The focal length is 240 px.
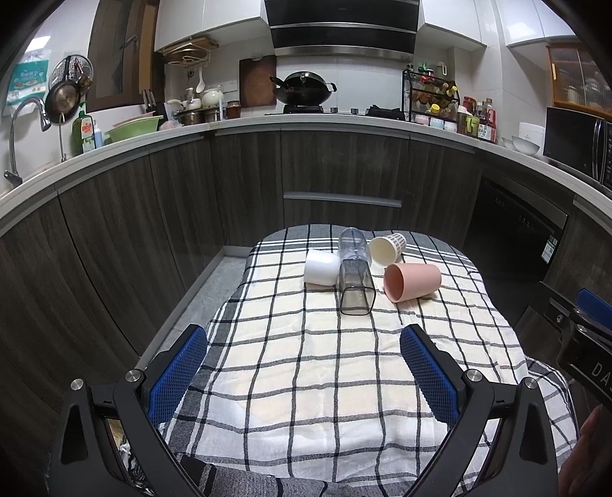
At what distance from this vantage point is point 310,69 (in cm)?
118.5

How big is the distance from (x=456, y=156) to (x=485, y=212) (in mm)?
301

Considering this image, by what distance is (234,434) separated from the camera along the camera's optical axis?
22.1 cm

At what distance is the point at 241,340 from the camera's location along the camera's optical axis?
35.8 centimetres

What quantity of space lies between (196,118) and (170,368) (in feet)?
5.754

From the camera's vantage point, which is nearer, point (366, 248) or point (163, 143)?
point (366, 248)

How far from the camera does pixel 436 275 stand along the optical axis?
1.358ft

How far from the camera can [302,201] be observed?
45.36 inches

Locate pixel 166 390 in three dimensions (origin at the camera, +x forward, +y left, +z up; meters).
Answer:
(0.065, 0.050, -0.047)

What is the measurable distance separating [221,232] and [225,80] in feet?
3.707

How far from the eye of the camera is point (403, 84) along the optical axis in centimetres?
111.2

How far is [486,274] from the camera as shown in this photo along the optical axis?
835 mm

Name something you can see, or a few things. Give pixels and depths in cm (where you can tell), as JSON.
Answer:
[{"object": "white cup", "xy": [321, 267], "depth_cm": 43.9}, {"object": "checked cloth", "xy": [306, 363], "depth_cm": 32.3}, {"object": "cream patterned cup", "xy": [387, 248], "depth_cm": 49.9}, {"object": "clear bluish cup", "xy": [354, 245]}, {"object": "smoky clear square cup", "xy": [357, 286]}, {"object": "pink cup", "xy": [412, 281], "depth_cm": 39.3}]

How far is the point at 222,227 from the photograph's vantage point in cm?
131.9

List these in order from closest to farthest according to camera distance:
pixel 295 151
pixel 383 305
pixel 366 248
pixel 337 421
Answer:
pixel 337 421, pixel 383 305, pixel 366 248, pixel 295 151

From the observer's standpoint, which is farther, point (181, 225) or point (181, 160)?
point (181, 225)

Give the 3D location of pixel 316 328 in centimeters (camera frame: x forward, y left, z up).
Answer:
(38.1, -2.1, -11.4)

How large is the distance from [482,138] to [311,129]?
0.879 metres
